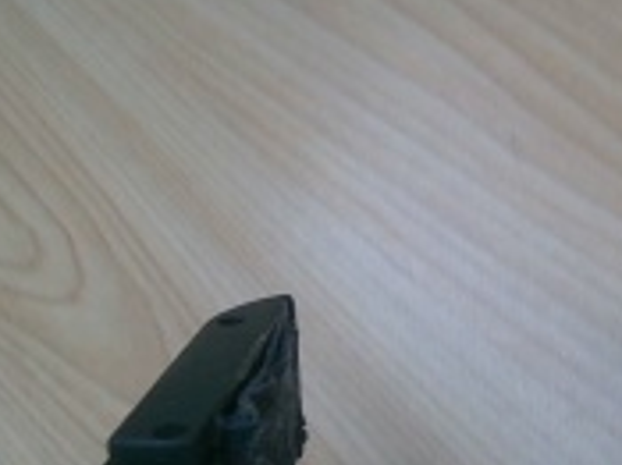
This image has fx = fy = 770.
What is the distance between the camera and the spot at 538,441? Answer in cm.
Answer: The spot at 538,441 is at a depth of 15.0 centimeters.
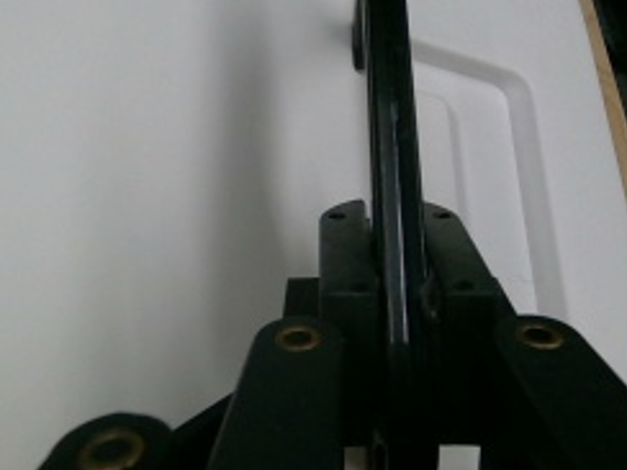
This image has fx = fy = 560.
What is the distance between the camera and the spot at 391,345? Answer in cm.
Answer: The spot at 391,345 is at a depth of 8.1 centimeters.
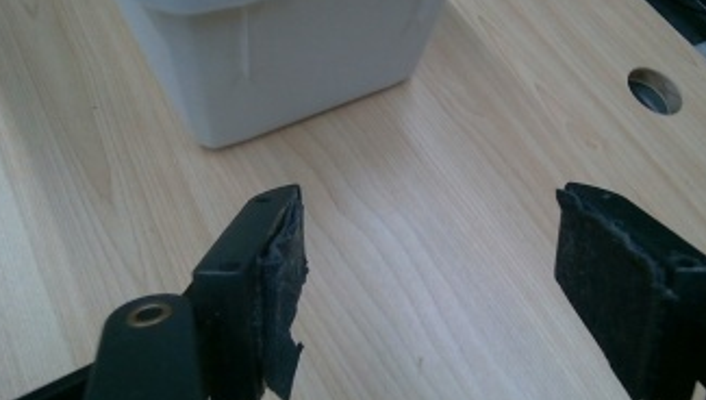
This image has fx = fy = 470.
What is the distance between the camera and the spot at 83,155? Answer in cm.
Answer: The spot at 83,155 is at a depth of 26.7 centimeters.
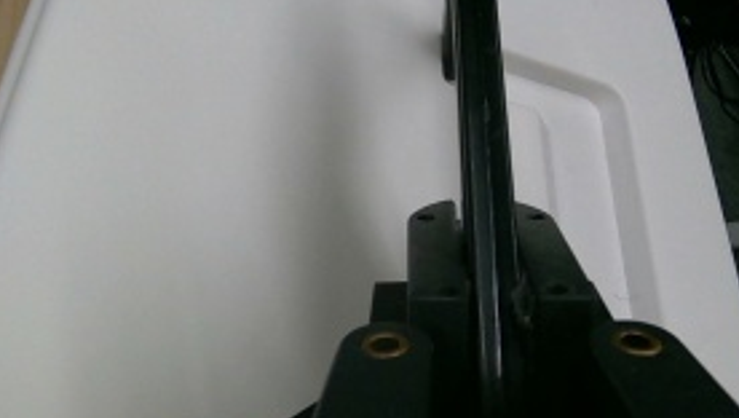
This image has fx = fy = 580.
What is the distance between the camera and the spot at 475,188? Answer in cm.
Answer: The spot at 475,188 is at a depth of 8.9 centimeters.
